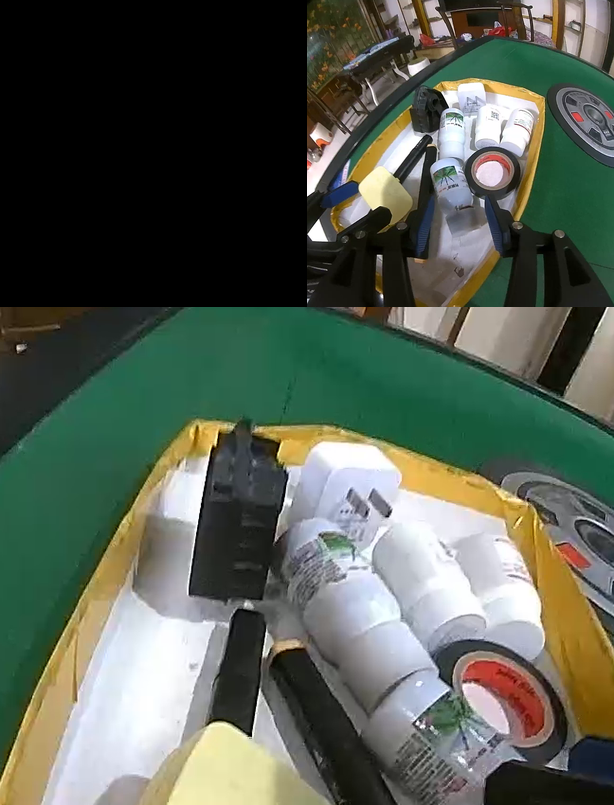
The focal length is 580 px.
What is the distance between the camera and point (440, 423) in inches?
19.05

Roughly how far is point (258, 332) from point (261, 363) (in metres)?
0.094

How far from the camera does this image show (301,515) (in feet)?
0.829

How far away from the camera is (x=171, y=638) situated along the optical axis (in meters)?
0.197

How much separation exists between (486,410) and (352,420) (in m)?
0.215

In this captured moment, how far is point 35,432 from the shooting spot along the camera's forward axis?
0.956 feet

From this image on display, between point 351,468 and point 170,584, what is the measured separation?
0.090 metres

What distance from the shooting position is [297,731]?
7.26 inches

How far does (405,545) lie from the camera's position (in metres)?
0.242

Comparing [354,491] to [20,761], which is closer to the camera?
[20,761]

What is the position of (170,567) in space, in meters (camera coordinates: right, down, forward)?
(-0.053, 0.004, 0.224)

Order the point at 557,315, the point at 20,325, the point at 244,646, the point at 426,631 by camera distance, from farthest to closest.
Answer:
1. the point at 557,315
2. the point at 20,325
3. the point at 426,631
4. the point at 244,646

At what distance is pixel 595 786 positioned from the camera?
118mm

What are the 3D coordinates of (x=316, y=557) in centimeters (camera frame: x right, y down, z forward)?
(0.4, 0.0, 21.4)

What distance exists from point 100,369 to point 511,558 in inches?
11.73

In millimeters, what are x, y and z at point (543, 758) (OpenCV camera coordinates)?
(88, 70, 192)

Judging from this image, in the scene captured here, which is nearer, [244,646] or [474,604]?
[244,646]

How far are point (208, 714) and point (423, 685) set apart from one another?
67 millimetres

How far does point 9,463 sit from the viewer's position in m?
0.263

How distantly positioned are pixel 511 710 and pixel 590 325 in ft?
6.603

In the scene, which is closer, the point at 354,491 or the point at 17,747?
the point at 17,747

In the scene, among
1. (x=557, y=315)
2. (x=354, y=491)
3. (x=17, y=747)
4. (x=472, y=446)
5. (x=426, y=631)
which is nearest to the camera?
(x=17, y=747)

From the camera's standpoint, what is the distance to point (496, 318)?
2.173m
